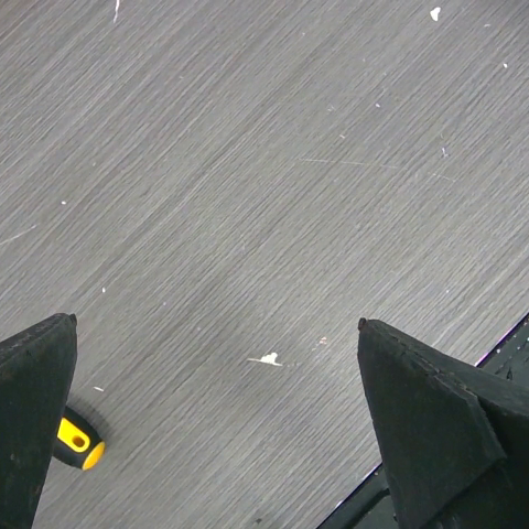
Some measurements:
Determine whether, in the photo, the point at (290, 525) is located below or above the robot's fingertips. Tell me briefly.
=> The point at (290, 525) appears below the robot's fingertips in the photo.
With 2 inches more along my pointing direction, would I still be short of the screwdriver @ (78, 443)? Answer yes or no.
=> No
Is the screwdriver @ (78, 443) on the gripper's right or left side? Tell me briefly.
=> In the photo, the screwdriver @ (78, 443) is found to the left of the gripper.
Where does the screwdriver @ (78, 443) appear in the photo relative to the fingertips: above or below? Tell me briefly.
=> The screwdriver @ (78, 443) appears below the fingertips in the photo.
